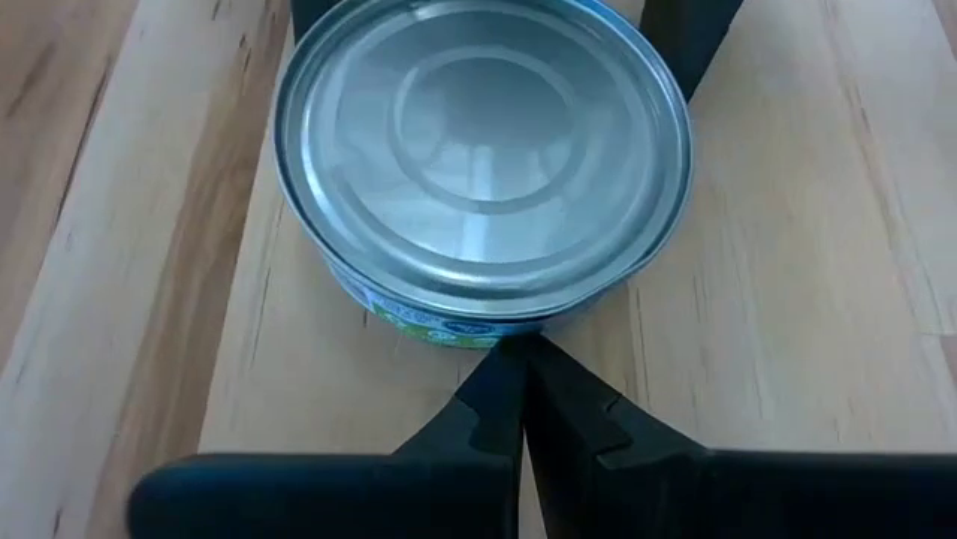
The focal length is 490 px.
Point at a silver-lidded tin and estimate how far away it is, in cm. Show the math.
Location: (483, 134)
Endpoints: (280, 173), (690, 173)
Apparent size = 690 − 280 = 410 px
Actual size ≈ 8.6 cm
Depth = focal length × actual size ÷ apparent size = 490 × 8.6 ÷ 410 = 10.3 cm
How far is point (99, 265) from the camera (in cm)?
12.0
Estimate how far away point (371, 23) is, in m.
0.108
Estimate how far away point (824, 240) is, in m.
0.142
